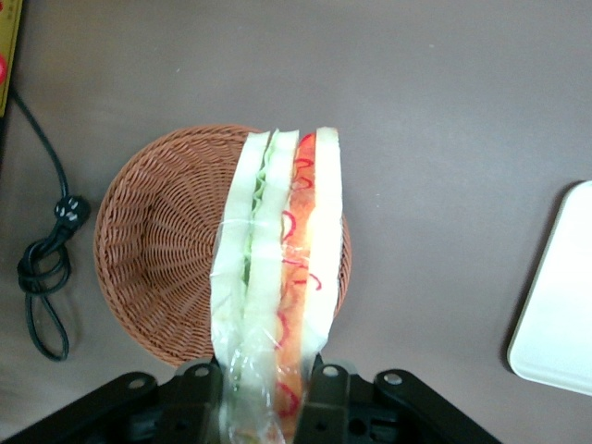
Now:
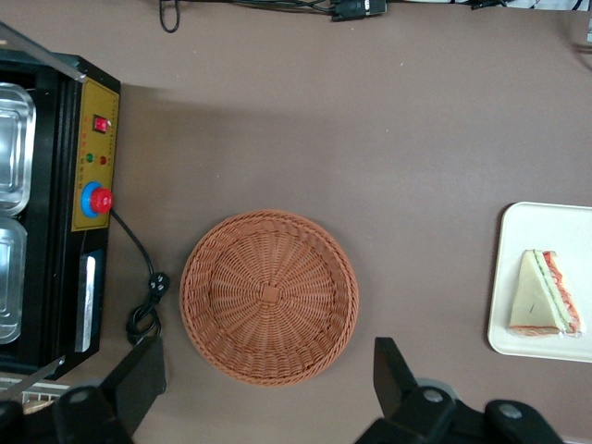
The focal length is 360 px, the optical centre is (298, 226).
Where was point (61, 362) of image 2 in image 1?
out of view
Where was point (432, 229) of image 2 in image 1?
[465, 199]
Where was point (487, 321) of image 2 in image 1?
[510, 332]
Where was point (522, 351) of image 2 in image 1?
[547, 377]
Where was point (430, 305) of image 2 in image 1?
[441, 300]
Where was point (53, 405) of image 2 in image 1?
on the gripper
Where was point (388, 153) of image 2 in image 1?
[426, 79]
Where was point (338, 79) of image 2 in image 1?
out of view
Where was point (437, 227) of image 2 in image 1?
[472, 196]
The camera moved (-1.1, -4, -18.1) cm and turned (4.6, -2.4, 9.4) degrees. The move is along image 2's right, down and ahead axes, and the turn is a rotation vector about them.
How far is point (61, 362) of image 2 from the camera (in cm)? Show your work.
In image 1: out of view, so can't triangulate
Depth ≈ 54.8 cm
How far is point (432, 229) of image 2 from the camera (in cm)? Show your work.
In image 1: (465, 199)
Lens distortion: small
With the camera's turn undone = (465, 199) rotated by (-4.6, 2.4, -9.4) degrees = (478, 199)
Shift in x = 478 - 432 = 46 px
Pixels from centre = 478 - 298 = 180 px
Depth = (focal length × move right - pixels from centre × move ahead) / shift = (360 × (-1.1) - 180 × (-18.1)) / 46 = (-396 - (-3258)) / 46 = 2862 / 46 = 62.2 cm
